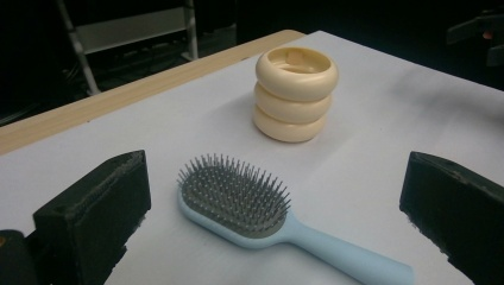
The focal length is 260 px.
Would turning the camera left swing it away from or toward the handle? away from
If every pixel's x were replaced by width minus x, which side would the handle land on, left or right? left
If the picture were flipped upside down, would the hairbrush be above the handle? no
